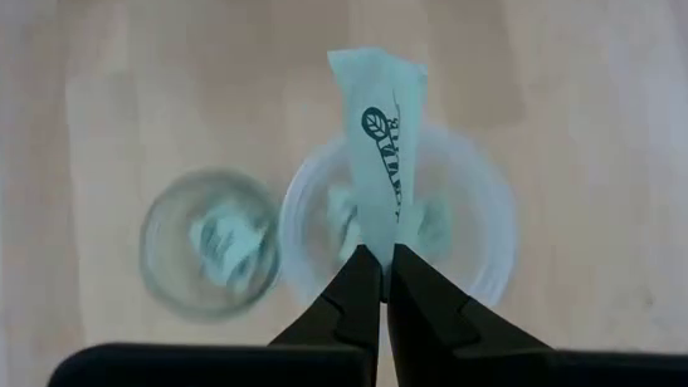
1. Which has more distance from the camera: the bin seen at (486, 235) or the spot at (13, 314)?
The spot at (13, 314).
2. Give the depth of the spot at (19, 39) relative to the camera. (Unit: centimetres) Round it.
26 centimetres.
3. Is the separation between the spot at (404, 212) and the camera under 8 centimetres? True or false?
False.
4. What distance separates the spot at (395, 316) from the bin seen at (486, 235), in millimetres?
115 millimetres.
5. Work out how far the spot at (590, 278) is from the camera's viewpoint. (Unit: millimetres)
233 millimetres.
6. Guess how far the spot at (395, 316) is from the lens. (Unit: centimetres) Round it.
9 centimetres.
